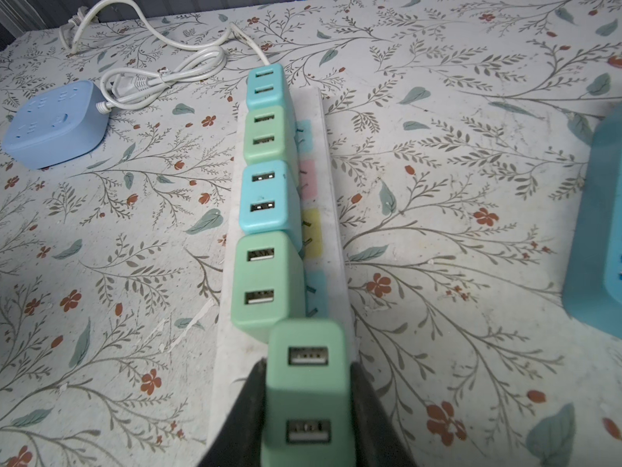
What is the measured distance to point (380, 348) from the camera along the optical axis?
0.161 meters

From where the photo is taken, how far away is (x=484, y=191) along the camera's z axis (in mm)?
197

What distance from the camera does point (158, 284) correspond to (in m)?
0.206

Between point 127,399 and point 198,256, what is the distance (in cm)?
9.8

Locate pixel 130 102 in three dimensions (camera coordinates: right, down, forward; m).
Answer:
(-0.221, -0.151, 0.316)

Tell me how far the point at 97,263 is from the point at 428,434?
270 mm

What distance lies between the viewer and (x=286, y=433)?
7.3cm

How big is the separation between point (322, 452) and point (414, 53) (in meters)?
0.335

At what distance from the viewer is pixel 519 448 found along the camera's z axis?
13.3 cm

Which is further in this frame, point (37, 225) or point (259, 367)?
point (37, 225)

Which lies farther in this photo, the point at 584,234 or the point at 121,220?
the point at 121,220

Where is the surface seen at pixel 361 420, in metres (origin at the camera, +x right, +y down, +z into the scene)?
(0.014, 0.047, 0.072)

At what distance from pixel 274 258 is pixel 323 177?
0.294ft

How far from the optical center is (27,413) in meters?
0.179

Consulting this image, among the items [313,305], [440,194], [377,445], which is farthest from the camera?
[440,194]

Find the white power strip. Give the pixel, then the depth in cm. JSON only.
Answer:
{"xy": [325, 171], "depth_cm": 18.9}

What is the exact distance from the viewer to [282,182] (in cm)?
13.4

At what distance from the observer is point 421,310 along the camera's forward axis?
167mm
